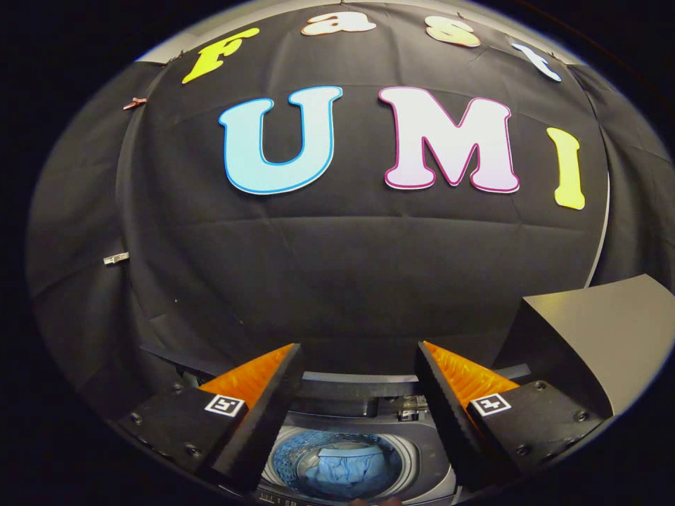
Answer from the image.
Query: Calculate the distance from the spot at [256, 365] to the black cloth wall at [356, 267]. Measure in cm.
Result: Close to 35.3 cm.
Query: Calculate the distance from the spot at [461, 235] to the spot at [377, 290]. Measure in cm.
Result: Close to 21.4 cm.
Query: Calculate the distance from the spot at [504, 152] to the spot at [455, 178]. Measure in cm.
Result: Close to 14.5 cm.
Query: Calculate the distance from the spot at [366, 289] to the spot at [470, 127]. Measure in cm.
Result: Close to 44.9 cm.
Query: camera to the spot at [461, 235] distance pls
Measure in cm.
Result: The camera is 40.5 cm from the spot at [461, 235].
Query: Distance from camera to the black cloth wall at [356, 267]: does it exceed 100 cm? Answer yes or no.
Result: no
